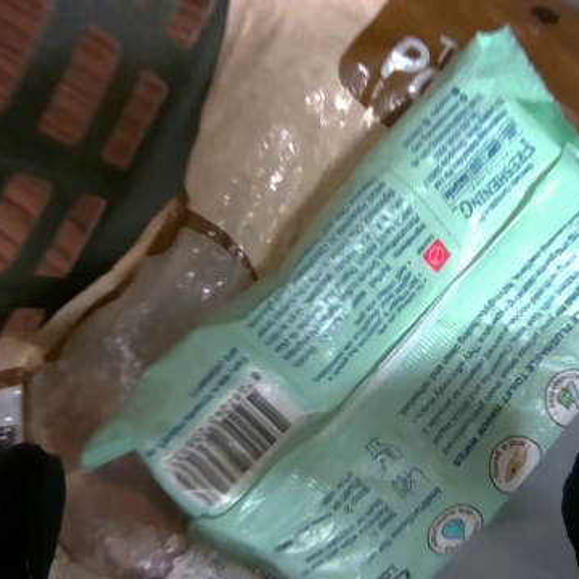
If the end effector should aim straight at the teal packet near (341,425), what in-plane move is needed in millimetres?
8 millimetres right; 2 millimetres up

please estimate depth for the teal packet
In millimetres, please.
105 millimetres

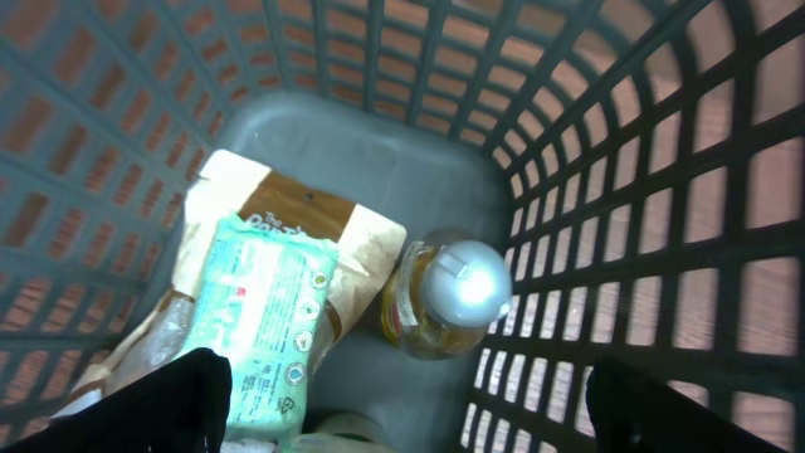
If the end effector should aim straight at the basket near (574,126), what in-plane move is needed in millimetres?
100 millimetres right; 21 millimetres up

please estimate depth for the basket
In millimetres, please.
238 millimetres

